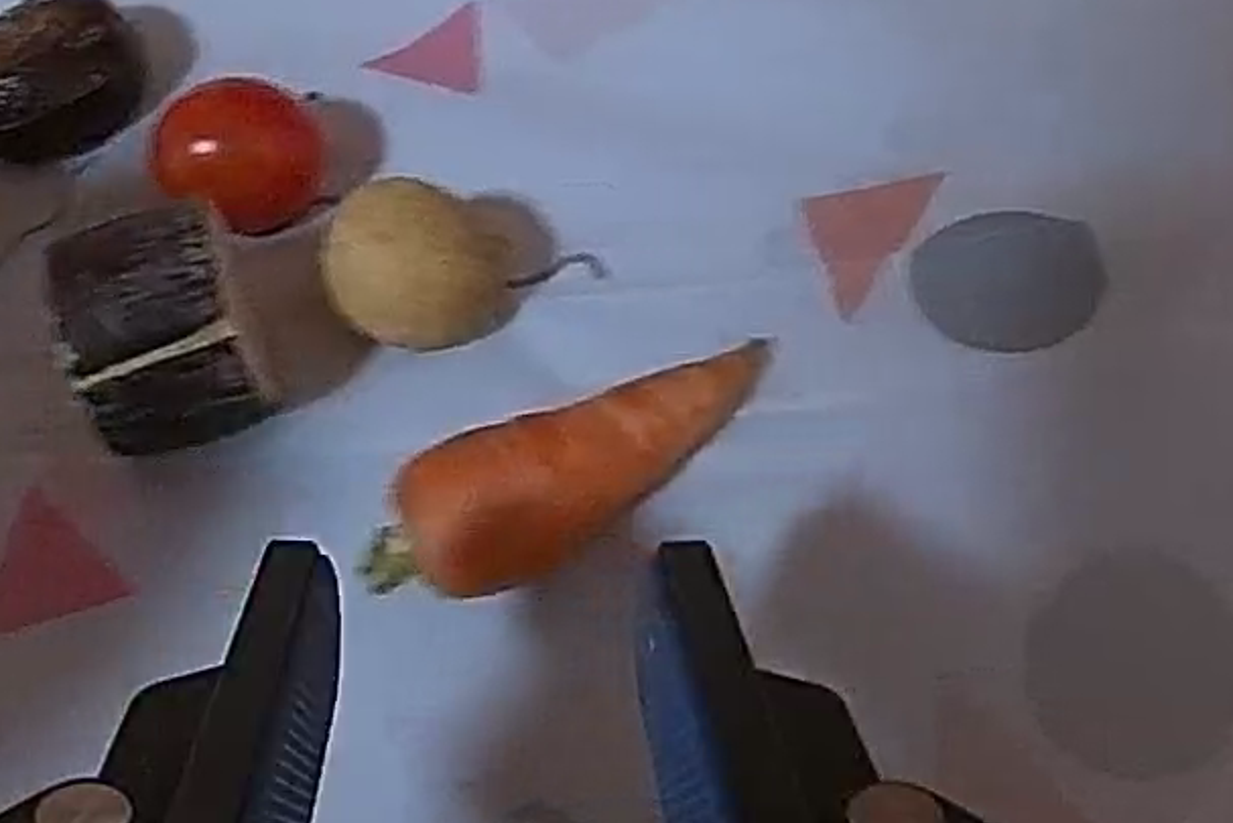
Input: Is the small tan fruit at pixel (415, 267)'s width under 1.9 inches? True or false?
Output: True
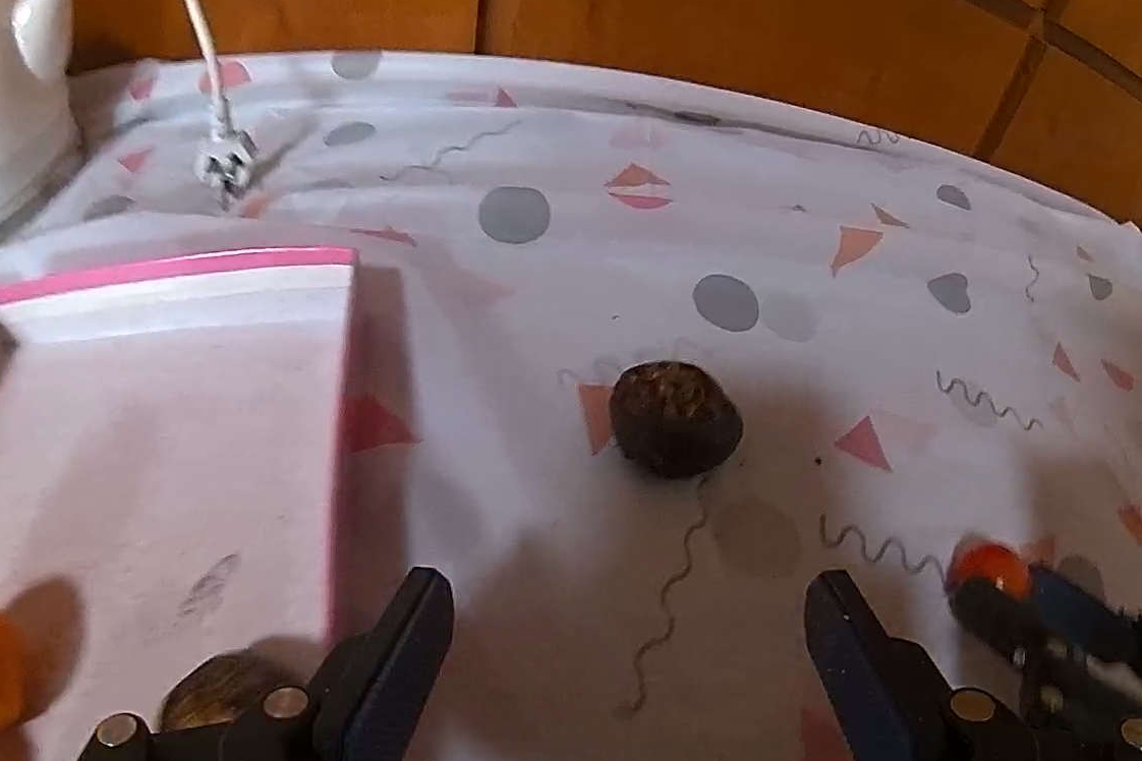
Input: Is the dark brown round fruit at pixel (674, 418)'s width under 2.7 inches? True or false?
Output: True
